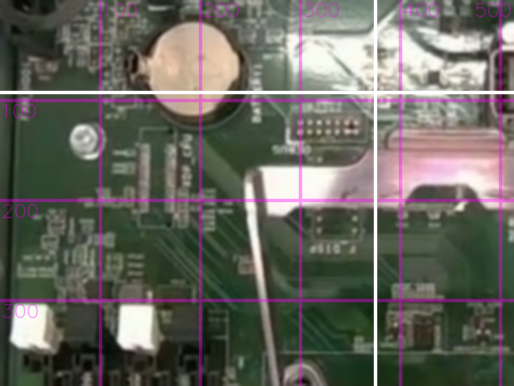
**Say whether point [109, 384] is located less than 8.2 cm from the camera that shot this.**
no

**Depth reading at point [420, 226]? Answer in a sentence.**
I'd estimate 16.7 cm.

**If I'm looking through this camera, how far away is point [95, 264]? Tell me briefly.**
Roughly 17.8 cm.

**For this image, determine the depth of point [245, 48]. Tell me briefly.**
Depth: 18.0 cm.

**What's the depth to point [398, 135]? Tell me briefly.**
Around 16.4 cm.

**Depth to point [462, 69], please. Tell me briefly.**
17.1 cm, roughly.

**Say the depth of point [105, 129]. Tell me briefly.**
Looks like 18.3 cm.

